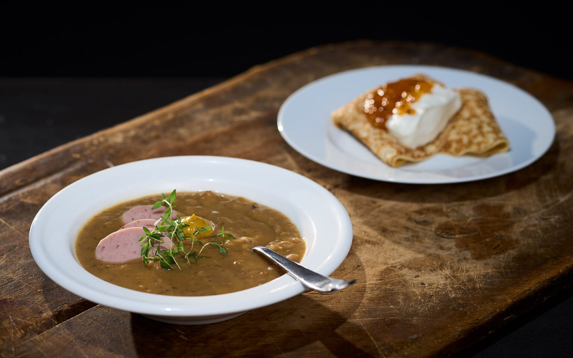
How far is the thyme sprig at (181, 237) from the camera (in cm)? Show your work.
Opposite edges: (156, 202), (225, 254)
Actual size ≈ 6.1 cm
Size in pixels = sqrt((225 - 156)^2 + (254 - 202)^2) = 86 px
Focal length ≈ 1080 px
Depth = focal length * actual size / size in pixels = 1080 * 6.1 / 86 = 76.6 cm
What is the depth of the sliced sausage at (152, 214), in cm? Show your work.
Opposite edges: (121, 217), (177, 212)
Actual size ≈ 4.2 cm
Size in pixels = sqrt((177 - 121)^2 + (217 - 212)^2) = 56 px
Depth = focal length * actual size / size in pixels = 1080 * 4.2 / 56 = 81.0 cm
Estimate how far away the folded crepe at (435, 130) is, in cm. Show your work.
Opposite edges: (334, 123), (489, 104)
Actual size ≈ 14.8 cm
Size in pixels = sqrt((489 - 334)^2 + (123 - 104)^2) = 156 px
Depth = focal length * actual size / size in pixels = 1080 * 14.8 / 156 = 102.5 cm
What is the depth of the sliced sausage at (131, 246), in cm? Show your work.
Opposite edges: (95, 255), (167, 236)
Actual size ≈ 5.2 cm
Size in pixels = sqrt((167 - 95)^2 + (255 - 236)^2) = 74 px
Depth = focal length * actual size / size in pixels = 1080 * 5.2 / 74 = 75.9 cm
